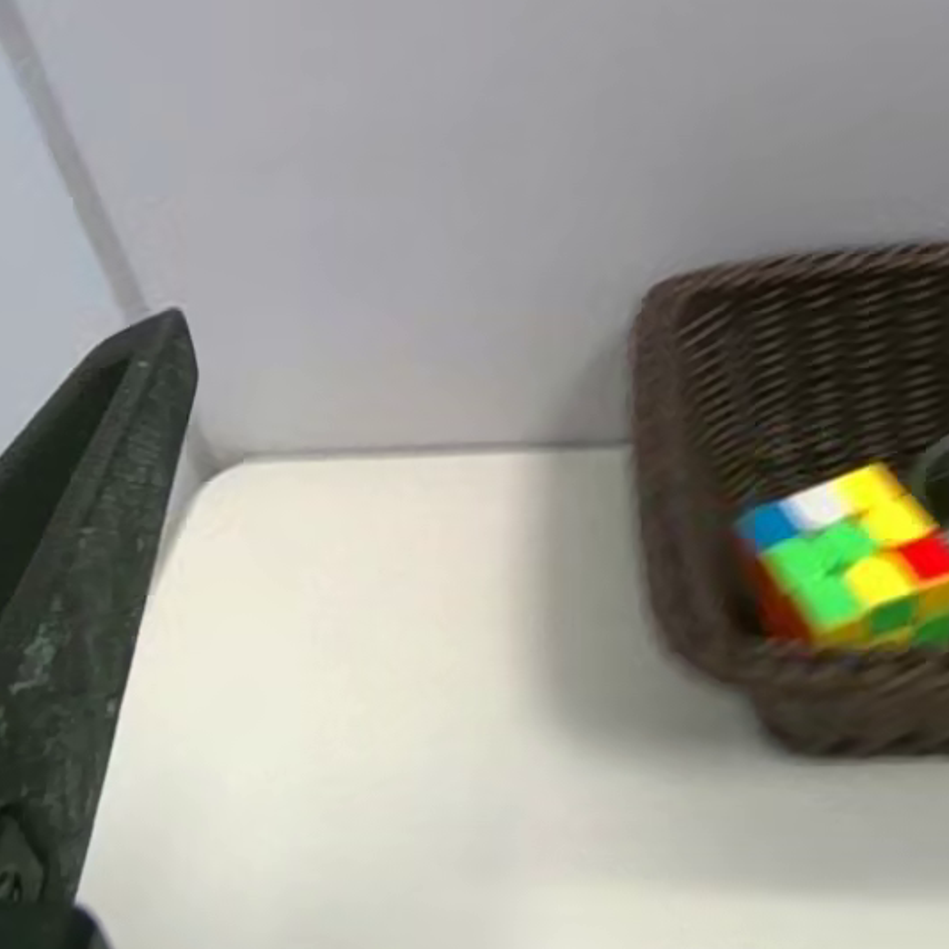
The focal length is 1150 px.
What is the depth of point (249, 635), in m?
0.49
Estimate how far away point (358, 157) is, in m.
0.46
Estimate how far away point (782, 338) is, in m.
0.47
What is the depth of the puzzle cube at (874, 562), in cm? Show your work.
True size ≈ 6.3 cm
Endpoints: (760, 594), (946, 543)
Size in the image = √((946 - 760)² + (594 - 543)²) = 193 px
Distance from the camera = focal length × true size / size in the image = 1150 × 6.3 / 193 = 37.5 cm
